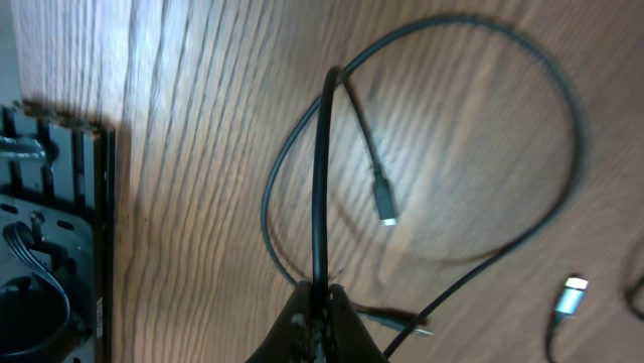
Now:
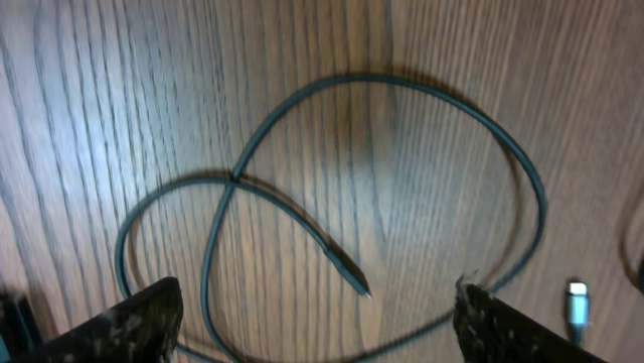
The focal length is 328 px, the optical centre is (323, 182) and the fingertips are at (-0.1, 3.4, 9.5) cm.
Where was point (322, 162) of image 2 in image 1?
[416, 97]
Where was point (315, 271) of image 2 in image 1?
[367, 194]
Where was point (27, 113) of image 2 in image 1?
out of view
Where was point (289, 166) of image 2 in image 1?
[386, 90]
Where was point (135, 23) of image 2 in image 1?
out of view
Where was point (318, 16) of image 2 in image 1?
out of view
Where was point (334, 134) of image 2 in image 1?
[438, 75]
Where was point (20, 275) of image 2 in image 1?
[117, 110]
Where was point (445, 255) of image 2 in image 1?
[483, 216]
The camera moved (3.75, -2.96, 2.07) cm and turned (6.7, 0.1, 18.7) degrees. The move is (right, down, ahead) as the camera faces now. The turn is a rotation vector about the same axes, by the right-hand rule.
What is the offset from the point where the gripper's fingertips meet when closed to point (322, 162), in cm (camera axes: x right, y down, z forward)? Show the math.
Match in image 1: (416, 97)
Lens distortion: small
With the camera's turn undone = (416, 97) rotated by (-6.7, -0.1, -18.7) degrees = (388, 112)
Shift in x = 388 - 322 = 66 px
Pixels from centre = 388 - 323 = 65 px
Depth = (focal length * move right - pixels from centre * move ahead) / shift = (328 * 3.75 - 65 * 2.07) / 66 = (1230 - 134.55) / 66 = 1095.45 / 66 = 16.6 cm
Right of the camera = (x - centre x) * depth / focal length = (322 - 323) * 16.6 / 328 = -0.1 cm
Down from the camera = (y - centre y) * depth / focal length = (162 - 182) * 16.6 / 328 = -1.0 cm
Offset = (right, down, depth) - fingertips = (-0.1, -1.0, 16.6) - (-0.1, 3.4, 9.5) = (0.0, -4.4, 7.1) cm
Would closing now pinch that exact spot? no
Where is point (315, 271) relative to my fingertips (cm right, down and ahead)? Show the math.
Match in image 1: (367, 194)
Lens distortion: small
With the camera's turn undone = (367, 194) rotated by (-6.7, -0.1, -18.7) degrees = (375, 217)
Shift in x = 375 - 315 = 60 px
Pixels from centre = 375 - 323 = 52 px
Depth = (focal length * move right - pixels from centre * move ahead) / shift = (328 * 3.75 - 52 * 2.07) / 60 = (1230 - 107.64) / 60 = 1122.36 / 60 = 18.7 cm
Right of the camera = (x - centre x) * depth / focal length = (315 - 323) * 18.7 / 328 = -0.5 cm
Down from the camera = (y - centre y) * depth / focal length = (271 - 182) * 18.7 / 328 = 5.1 cm
Offset = (right, down, depth) - fingertips = (-0.5, 5.1, 18.7) - (-0.1, 3.4, 9.5) = (-0.4, 1.7, 9.2) cm
Would closing now pinch that exact spot? no
